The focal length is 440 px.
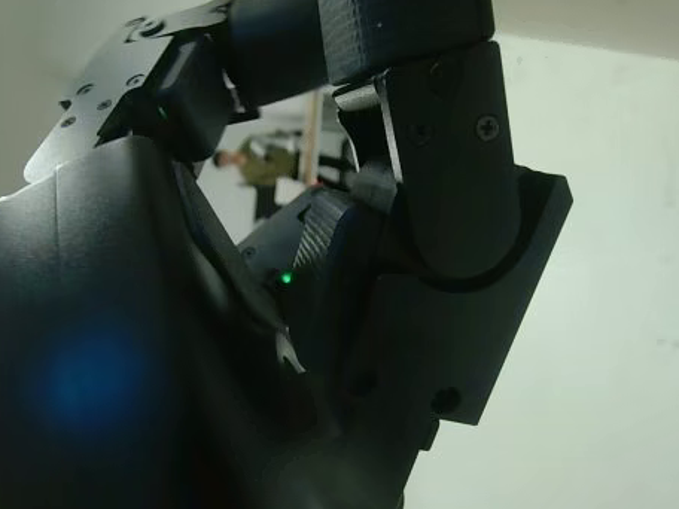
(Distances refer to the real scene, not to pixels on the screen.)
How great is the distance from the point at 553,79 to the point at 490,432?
30.1cm

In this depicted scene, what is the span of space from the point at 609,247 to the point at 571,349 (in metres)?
0.073

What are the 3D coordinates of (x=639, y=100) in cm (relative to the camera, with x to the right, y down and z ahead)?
(17.0, -8.8, 26.1)

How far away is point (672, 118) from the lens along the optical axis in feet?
0.781

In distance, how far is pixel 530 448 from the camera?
0.345 m

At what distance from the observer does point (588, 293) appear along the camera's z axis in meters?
0.292

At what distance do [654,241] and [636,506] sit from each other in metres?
0.142

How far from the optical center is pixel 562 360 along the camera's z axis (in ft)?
1.030

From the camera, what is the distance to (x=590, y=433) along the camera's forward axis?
0.926 feet

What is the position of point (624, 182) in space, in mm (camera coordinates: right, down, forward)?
(166, -42, 269)

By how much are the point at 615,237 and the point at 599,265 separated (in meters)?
0.021

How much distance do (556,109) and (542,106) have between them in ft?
0.068

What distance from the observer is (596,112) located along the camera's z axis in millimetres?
298

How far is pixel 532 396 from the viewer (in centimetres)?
34.7

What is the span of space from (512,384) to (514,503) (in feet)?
0.306

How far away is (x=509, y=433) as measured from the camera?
1.228 feet

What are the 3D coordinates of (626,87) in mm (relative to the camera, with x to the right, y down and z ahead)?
(170, -100, 273)

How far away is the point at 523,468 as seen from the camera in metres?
0.353
